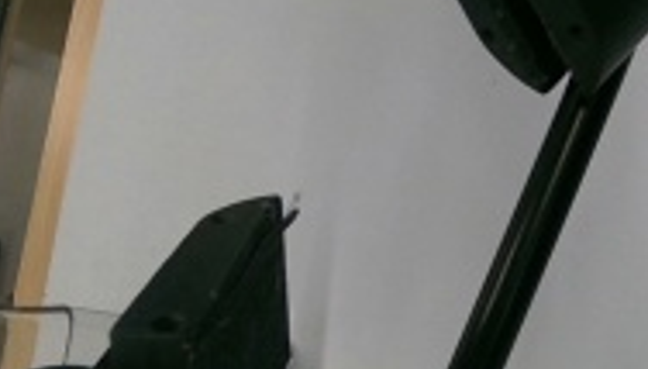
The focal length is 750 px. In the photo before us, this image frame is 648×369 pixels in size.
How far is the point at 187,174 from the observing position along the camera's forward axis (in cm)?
36.7

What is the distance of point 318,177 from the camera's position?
296mm

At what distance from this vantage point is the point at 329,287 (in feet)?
0.904

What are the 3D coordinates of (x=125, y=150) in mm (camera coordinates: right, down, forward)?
(-105, -18, 419)

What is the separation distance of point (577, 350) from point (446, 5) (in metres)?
0.133

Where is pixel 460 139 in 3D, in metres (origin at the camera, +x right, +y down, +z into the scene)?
(0.046, -0.015, 0.247)

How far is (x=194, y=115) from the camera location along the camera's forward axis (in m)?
0.377

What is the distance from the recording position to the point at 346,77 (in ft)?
0.982

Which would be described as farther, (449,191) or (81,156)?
(81,156)

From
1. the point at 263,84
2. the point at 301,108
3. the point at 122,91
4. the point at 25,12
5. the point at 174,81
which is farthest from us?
the point at 25,12

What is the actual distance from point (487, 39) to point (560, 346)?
0.118 meters

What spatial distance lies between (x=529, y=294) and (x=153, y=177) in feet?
1.008

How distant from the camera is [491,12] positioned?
0.349 feet

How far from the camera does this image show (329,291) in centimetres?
27.5

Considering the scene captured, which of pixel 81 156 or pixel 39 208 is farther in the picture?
pixel 39 208

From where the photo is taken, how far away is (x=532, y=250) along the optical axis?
10.4cm

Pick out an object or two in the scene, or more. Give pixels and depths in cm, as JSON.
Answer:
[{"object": "thin black pen", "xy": [511, 312], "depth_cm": 10.3}]

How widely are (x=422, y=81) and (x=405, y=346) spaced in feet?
0.308
